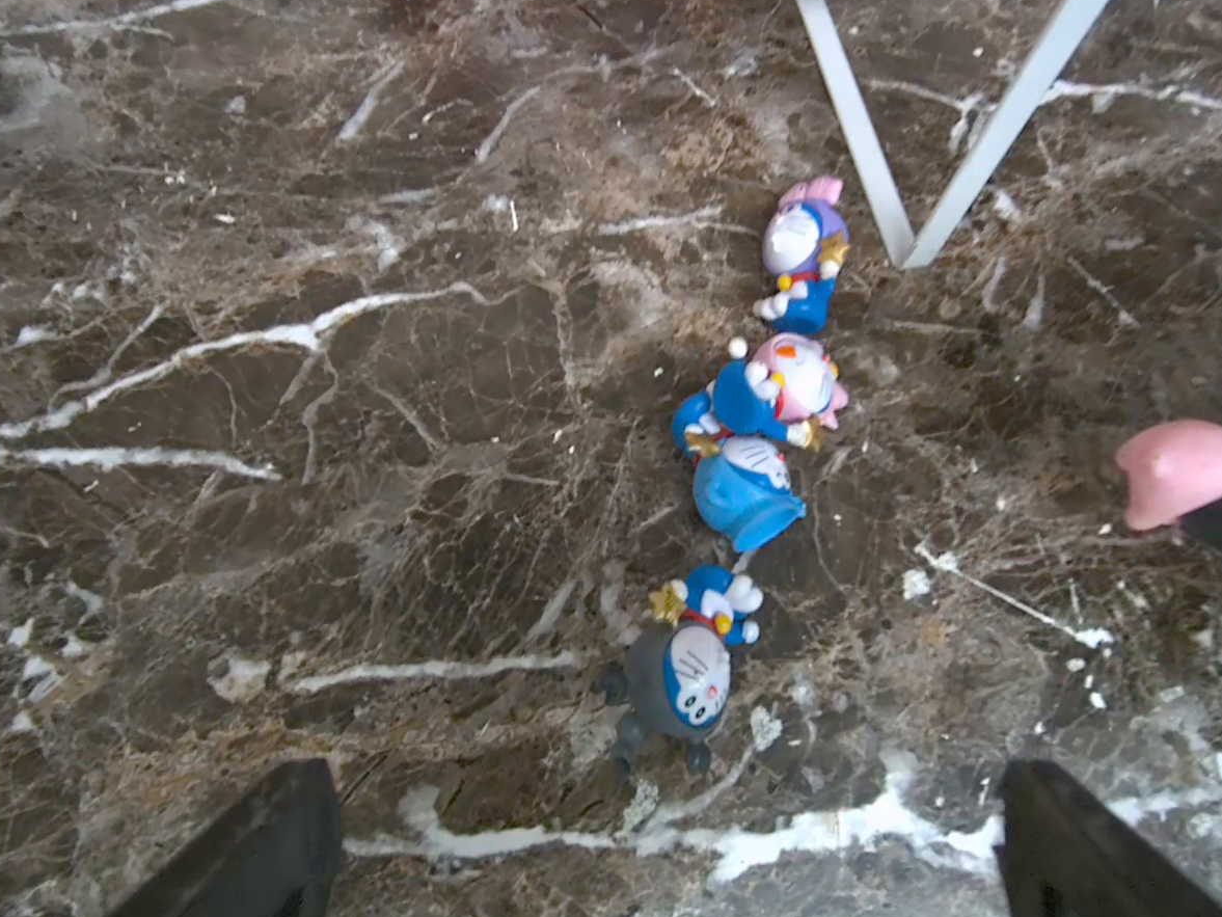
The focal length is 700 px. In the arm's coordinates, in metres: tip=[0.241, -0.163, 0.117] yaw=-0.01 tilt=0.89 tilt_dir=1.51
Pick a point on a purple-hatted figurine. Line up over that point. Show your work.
Purple-hatted figurine: at (808, 241)
Going straight down, the gripper lands at: (642, 762)
Offset right in the picture ≈ 0.053 m
Offset up in the picture ≈ 0.148 m
Picture right, in the arm's axes = (cos(yaw), sin(yaw)) = (cos(-0.01), sin(-0.01)) = (1.000, -0.010)
Picture up, in the arm's axes = (-sin(yaw), cos(yaw)) = (0.010, 1.000)
Move = offset right * picture right + offset up * picture up = 0.053 * (1.000, -0.010) + 0.148 * (0.010, 1.000) = (0.054, 0.147) m
Target = tip + move = (0.241, -0.163) + (0.054, 0.147) = (0.295, -0.016) m
Length of the move = sqrt(0.054^2 + 0.147^2) = 0.157 m
Lined up already (within 0.02 m)? 0.157 >= 0.02, so no
